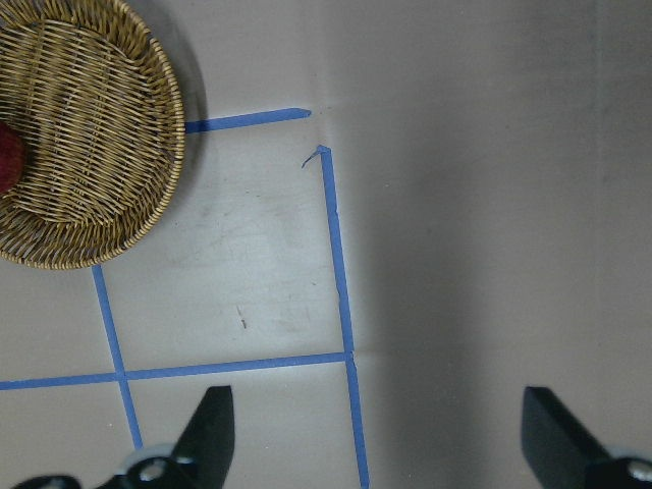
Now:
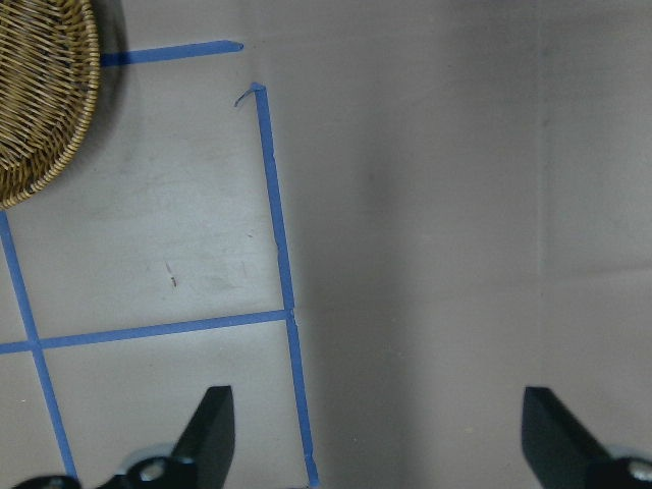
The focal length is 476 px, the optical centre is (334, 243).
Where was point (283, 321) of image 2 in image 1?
[343, 363]
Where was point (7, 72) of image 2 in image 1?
[104, 140]
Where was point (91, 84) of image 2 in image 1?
[177, 155]
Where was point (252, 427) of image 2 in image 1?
[312, 459]
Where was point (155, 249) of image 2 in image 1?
[228, 294]
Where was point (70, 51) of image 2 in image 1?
[158, 122]
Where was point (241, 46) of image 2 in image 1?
[309, 113]
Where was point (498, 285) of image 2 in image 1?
[554, 335]
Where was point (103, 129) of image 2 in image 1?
[184, 188]
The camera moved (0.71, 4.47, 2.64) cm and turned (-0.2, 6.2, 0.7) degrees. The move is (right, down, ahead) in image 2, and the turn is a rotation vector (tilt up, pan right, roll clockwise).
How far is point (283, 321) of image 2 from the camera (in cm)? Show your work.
Match in image 1: (343, 363)
Lens distortion: small
Corrected for the turn = (343, 363) rotated by (0.2, -6.2, -0.7) degrees = (293, 362)
Shift in y = 362 − 321 = 41 px
Pixels from centre = 362 − 243 = 119 px
Depth = (focal length × move down − pixels from centre × move ahead) / shift = (476 × 4.47 − 119 × 2.64) / 41 = (2127.72 − 314.16) / 41 = 1813.56 / 41 = 44.2 cm
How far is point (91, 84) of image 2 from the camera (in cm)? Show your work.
Match in image 1: (177, 155)
Lens distortion: small
Corrected for the turn = (177, 155) rotated by (0.2, -6.2, -0.7) degrees = (116, 152)
Shift in y = 152 − 84 = 68 px
Pixels from centre = 152 − 243 = -91 px
Depth = (focal length × move down − pixels from centre × move ahead) / shift = (476 × 4.47 − (-91) × 2.64) / 68 = (2127.72 − (-240.24)) / 68 = 2367.96 / 68 = 34.8 cm
